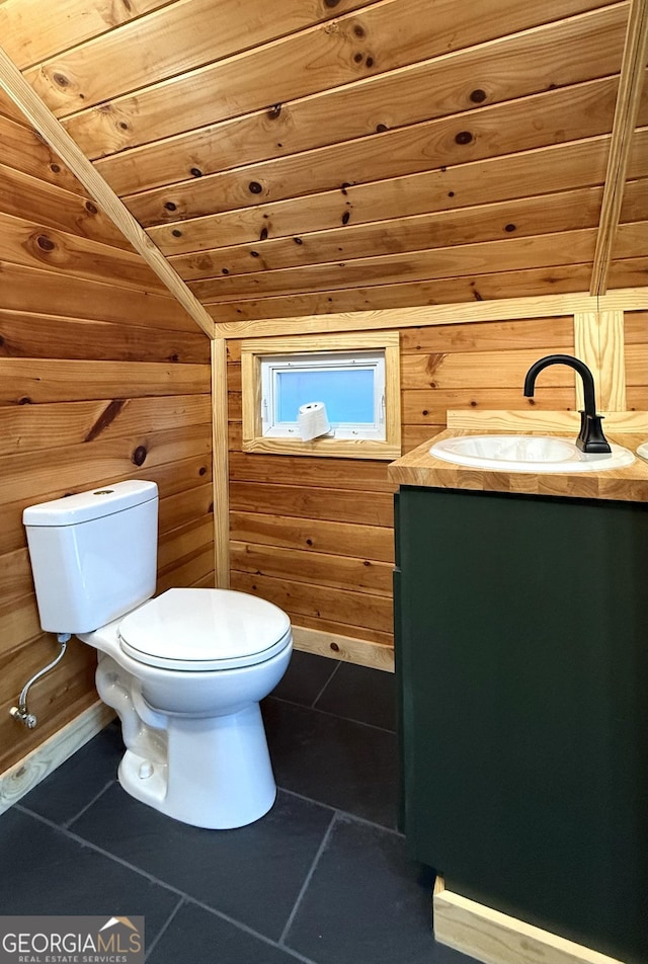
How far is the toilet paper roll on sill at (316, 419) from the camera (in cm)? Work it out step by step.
Opposite edges: (314, 402), (314, 440)
Real span: about 14.9 cm
Apparent span = 440 - 402 = 38 px
Focal length: about 490 px
Depth = focal length * real span / apparent span = 490 * 14.9 / 38 = 192.1 cm
